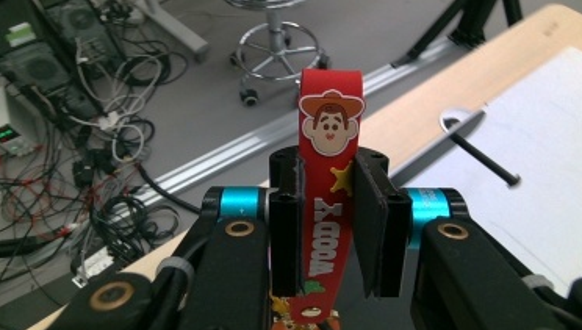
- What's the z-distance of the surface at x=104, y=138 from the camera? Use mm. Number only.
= 1245
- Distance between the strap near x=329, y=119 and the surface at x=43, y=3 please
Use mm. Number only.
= 1464
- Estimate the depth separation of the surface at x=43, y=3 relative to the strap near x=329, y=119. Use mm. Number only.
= 1057
